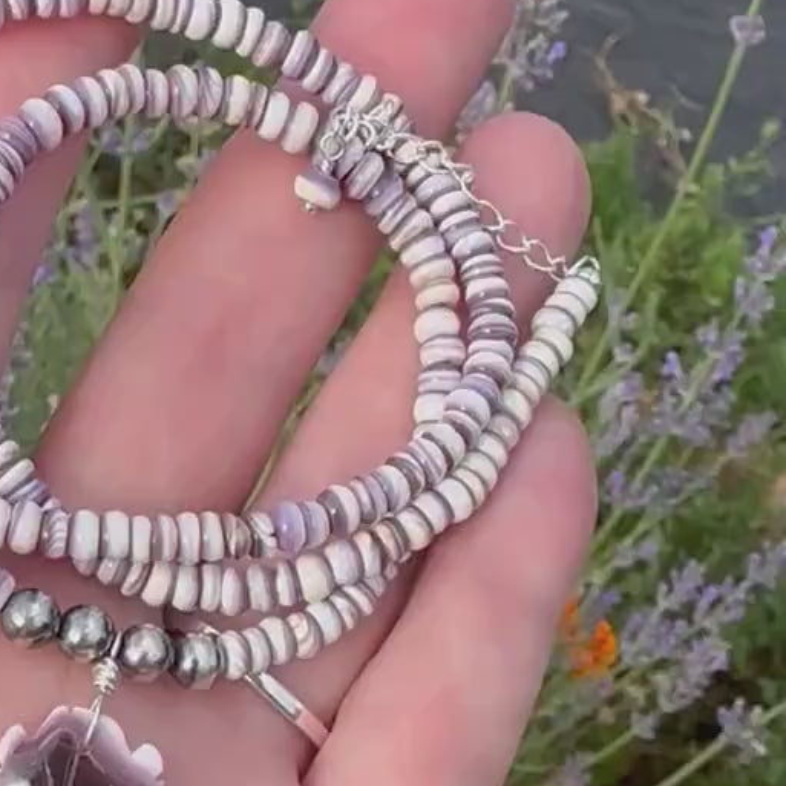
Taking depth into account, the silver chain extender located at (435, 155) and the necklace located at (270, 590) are 5.7 cm apart.
